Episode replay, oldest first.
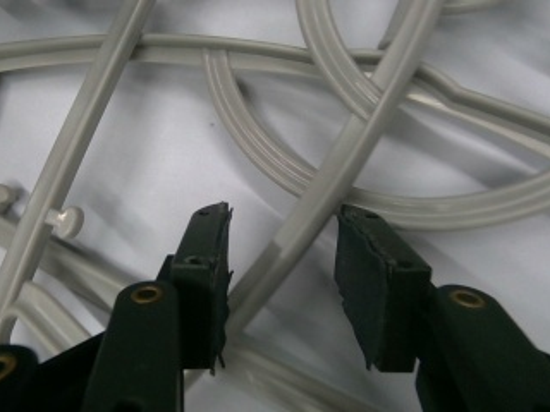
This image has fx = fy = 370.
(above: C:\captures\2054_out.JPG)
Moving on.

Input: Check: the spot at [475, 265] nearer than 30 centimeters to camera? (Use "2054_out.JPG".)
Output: Yes.
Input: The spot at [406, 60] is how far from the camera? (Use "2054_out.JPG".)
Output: 11.4 centimeters.
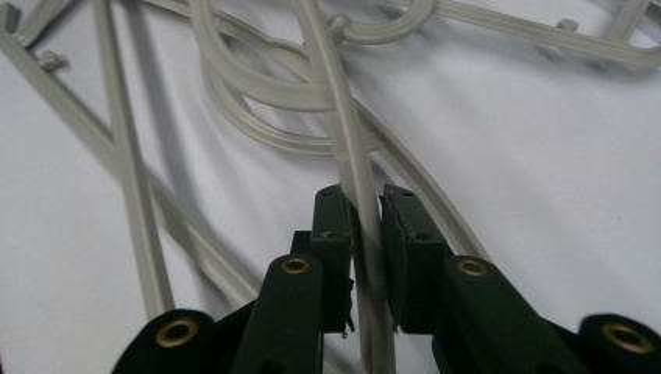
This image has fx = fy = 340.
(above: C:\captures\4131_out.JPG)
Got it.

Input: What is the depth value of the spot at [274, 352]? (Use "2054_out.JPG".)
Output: 11.5 centimeters.
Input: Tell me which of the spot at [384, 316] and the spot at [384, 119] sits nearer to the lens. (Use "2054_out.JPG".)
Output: The spot at [384, 316].
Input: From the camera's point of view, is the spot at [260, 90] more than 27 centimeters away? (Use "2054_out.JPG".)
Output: No.
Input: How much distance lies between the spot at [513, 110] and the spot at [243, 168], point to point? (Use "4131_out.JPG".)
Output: 14.4 centimeters.
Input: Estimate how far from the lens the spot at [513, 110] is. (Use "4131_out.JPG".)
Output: 17.9 centimeters.
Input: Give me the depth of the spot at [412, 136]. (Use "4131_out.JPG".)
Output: 17.3 centimeters.
